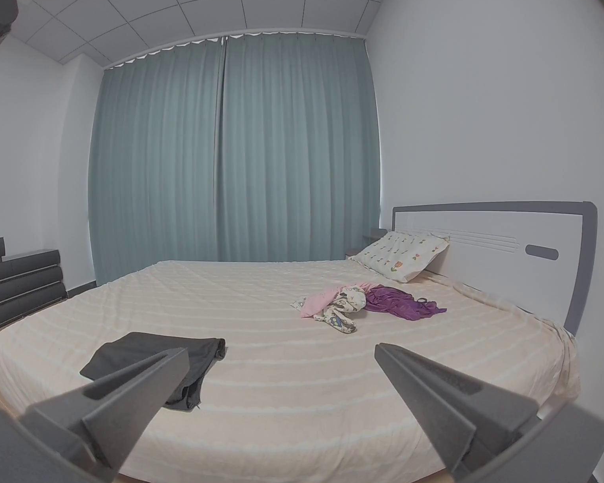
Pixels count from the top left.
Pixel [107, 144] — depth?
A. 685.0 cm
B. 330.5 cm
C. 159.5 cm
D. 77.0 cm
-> C
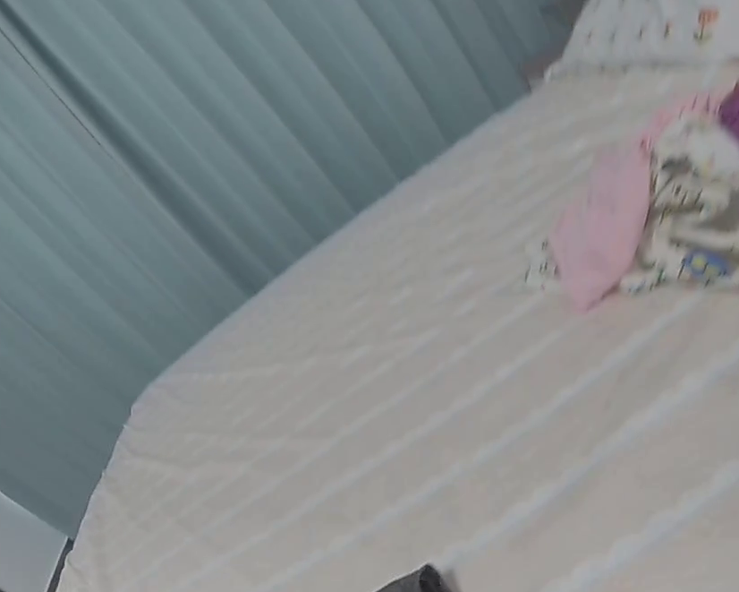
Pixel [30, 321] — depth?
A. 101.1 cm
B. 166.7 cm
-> B
